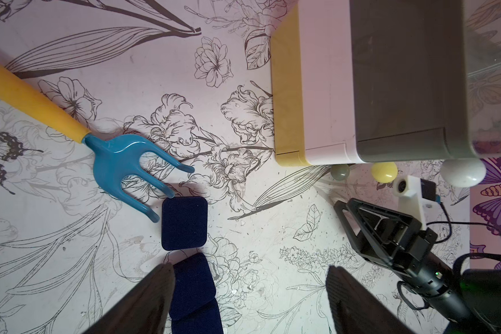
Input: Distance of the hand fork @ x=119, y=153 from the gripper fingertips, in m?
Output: 0.208
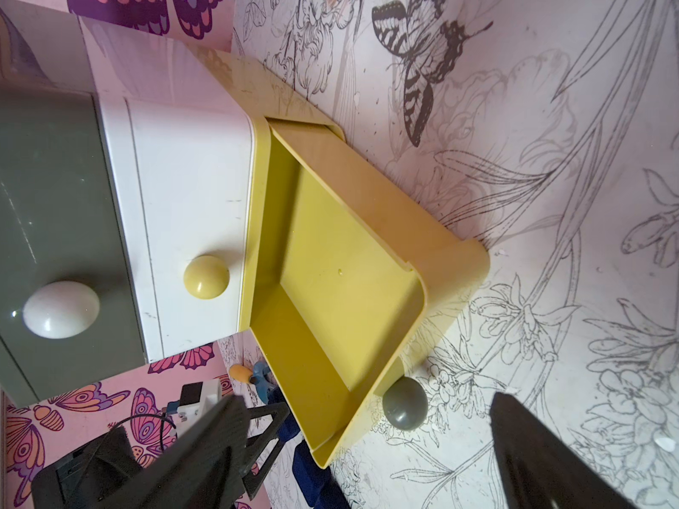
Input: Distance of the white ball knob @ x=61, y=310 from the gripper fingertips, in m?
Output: 0.168
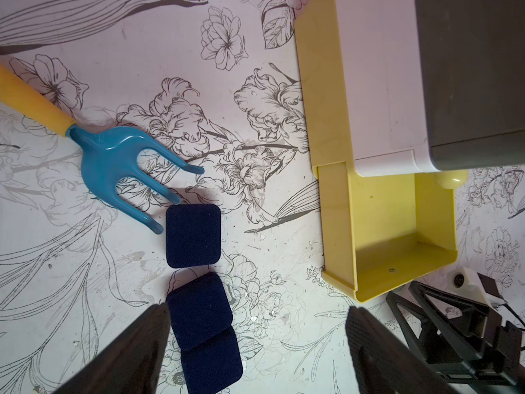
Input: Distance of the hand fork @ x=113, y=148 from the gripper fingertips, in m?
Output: 0.198
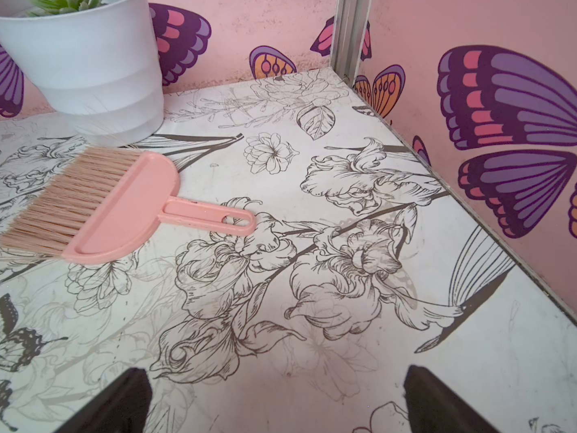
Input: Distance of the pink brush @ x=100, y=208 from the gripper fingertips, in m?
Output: 0.206
